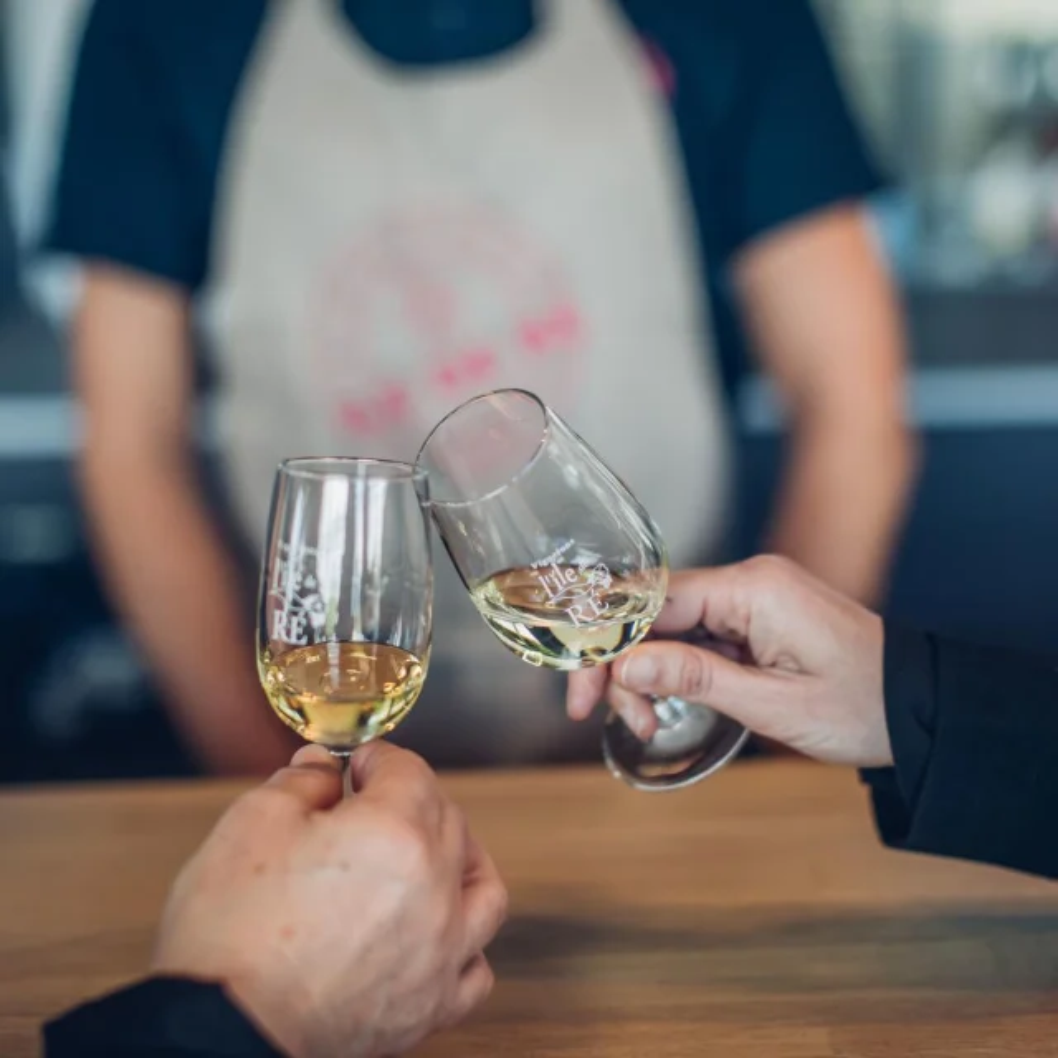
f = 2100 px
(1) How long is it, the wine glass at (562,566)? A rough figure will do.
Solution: 145 millimeters.
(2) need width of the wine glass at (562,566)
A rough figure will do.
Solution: 63 millimeters.
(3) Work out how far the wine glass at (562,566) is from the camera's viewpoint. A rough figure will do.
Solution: 695 millimeters.
